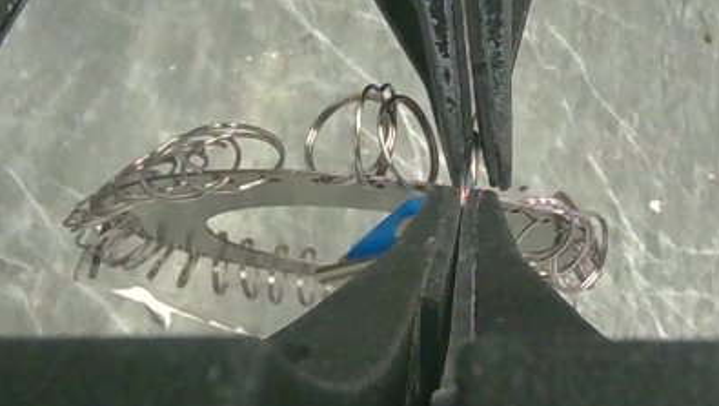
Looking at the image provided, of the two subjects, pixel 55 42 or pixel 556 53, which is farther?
pixel 556 53

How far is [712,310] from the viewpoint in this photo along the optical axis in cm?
58.0

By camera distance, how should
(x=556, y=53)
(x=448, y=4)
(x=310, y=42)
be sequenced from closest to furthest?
(x=448, y=4), (x=310, y=42), (x=556, y=53)

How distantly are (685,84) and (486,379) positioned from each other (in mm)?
646

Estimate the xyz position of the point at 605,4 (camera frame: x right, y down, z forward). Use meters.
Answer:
(0.196, -0.158, 0.599)

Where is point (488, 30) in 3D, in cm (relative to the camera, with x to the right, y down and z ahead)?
(2.6, -3.5, 15.5)

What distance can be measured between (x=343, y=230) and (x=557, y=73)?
0.211 m

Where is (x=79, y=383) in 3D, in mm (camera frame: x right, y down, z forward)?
(-11, 7, 36)

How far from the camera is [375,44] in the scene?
0.518 m

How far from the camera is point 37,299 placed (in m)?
0.425

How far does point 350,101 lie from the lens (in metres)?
0.489

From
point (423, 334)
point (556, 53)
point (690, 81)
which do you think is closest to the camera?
point (423, 334)

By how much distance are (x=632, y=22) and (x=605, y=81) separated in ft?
0.215

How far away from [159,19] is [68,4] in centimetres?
4.7

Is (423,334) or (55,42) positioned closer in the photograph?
(423,334)

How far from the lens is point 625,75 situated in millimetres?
592

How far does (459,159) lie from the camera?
16.5 centimetres

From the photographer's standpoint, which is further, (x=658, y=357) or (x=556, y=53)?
(x=556, y=53)

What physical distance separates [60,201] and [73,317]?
0.059 metres

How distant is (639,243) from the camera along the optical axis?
22.29 inches

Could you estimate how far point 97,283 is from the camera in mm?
436

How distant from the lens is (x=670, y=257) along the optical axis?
1.885 feet

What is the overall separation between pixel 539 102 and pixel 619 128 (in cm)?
7.3
